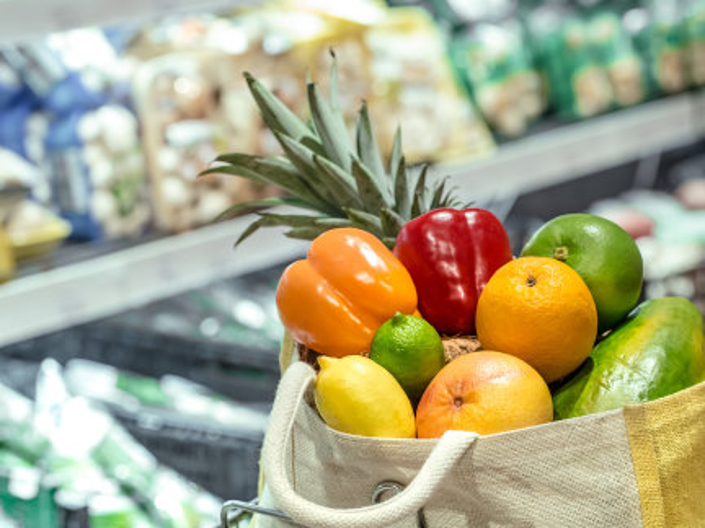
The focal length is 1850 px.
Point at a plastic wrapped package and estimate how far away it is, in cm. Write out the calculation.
Pixel: (193, 134)
Edges: (193, 52), (193, 228)
Apparent span = 228 - 52 = 176 px
Physical span ≈ 20.4 cm
Distance from the camera = focal length * physical span / apparent span = 1850 * 20.4 / 176 = 214.4 cm
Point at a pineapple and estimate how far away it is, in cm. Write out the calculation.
Pixel: (332, 171)
Edges: (221, 155), (459, 204)
Apparent span = sqrt((459 - 221)^2 + (204 - 155)^2) = 243 px
Physical span ≈ 18.4 cm
Distance from the camera = focal length * physical span / apparent span = 1850 * 18.4 / 243 = 140.1 cm
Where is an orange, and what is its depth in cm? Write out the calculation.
Pixel: (483, 396)
Edges: (418, 404), (547, 388)
Apparent span = sqrt((547 - 418)^2 + (404 - 388)^2) = 130 px
Physical span ≈ 8.2 cm
Distance from the camera = focal length * physical span / apparent span = 1850 * 8.2 / 130 = 116.7 cm
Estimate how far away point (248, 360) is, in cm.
225.1
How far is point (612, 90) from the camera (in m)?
2.812
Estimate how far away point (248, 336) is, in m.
2.314
